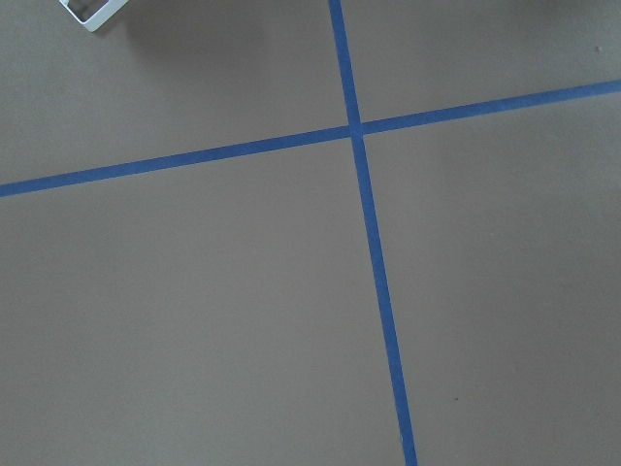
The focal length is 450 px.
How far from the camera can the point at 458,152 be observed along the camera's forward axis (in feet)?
1.212

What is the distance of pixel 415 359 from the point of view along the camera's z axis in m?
0.368

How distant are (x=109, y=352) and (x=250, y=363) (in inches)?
4.68

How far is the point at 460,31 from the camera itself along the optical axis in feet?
1.217

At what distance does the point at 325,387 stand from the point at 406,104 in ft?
0.794

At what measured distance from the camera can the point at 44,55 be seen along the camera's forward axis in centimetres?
38.2

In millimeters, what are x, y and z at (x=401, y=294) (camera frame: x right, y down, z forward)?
(74, 48, 369)

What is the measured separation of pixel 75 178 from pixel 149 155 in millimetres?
66

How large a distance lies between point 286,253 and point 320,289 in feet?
0.133

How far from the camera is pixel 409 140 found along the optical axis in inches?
14.60

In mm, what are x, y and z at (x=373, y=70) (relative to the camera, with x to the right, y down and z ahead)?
(51, -137, 373)

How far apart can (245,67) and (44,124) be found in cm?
17.7

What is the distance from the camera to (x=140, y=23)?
1.246 feet

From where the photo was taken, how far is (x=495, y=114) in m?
0.369

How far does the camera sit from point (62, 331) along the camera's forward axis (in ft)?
1.239

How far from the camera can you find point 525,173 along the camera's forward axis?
0.367 metres

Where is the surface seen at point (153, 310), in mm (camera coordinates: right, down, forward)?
(-131, 62, 376)

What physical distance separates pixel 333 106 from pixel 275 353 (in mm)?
210
